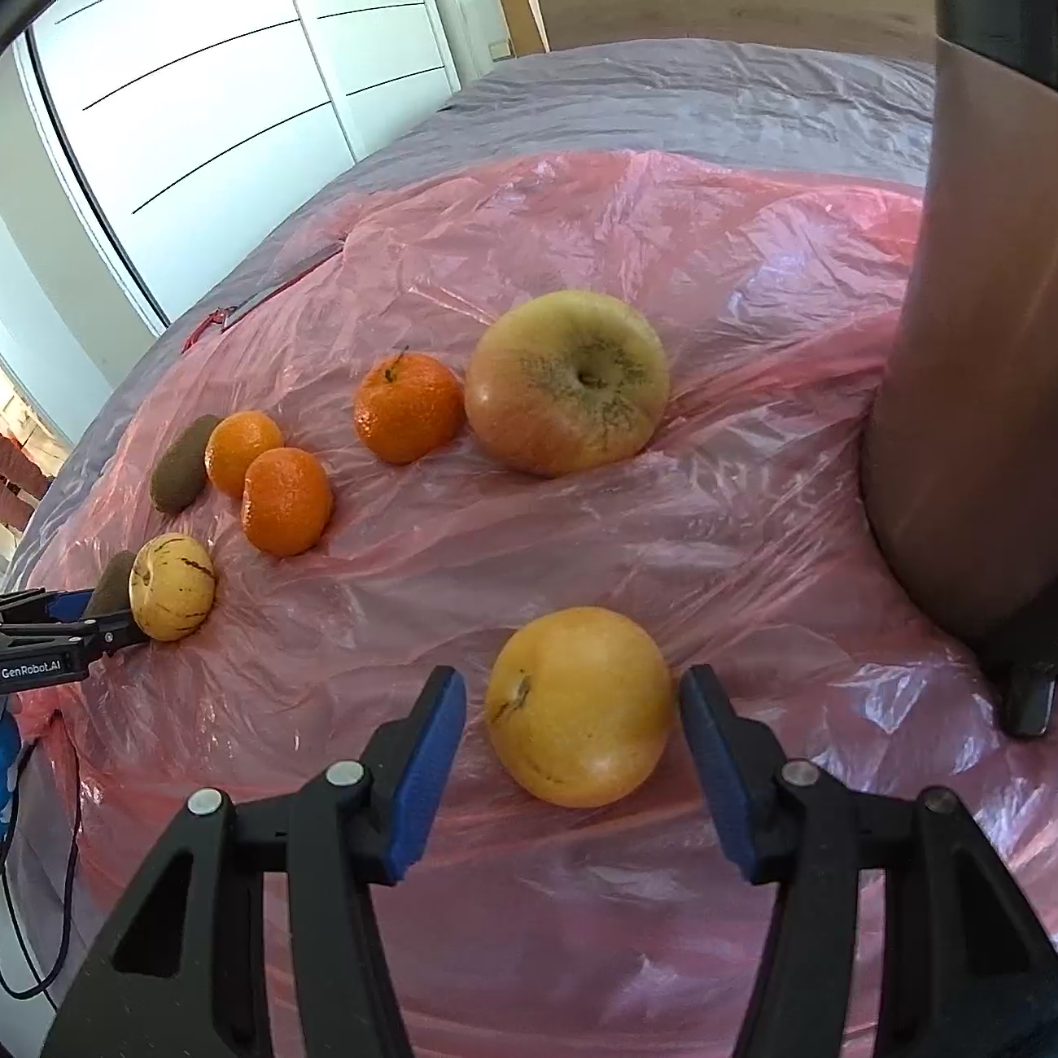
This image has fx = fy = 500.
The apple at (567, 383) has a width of 7.4 cm.
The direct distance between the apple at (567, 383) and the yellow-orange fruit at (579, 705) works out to 10.0 cm.
